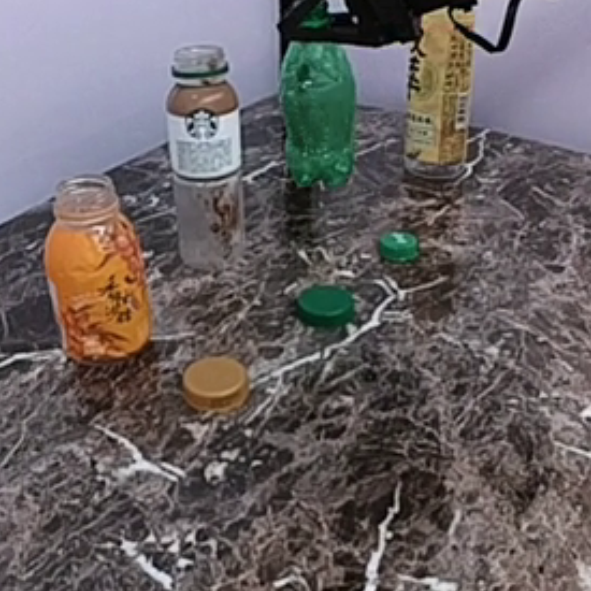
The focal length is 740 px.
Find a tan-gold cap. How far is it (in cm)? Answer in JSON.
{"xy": [215, 383], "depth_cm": 43.9}
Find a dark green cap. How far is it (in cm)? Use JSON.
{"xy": [325, 308], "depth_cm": 50.3}
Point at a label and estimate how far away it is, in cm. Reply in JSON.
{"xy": [203, 140], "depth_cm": 51.0}
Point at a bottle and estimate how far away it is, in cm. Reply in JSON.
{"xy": [97, 271], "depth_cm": 43.2}
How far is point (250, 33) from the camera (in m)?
0.947
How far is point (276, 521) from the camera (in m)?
0.362
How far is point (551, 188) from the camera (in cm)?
68.8
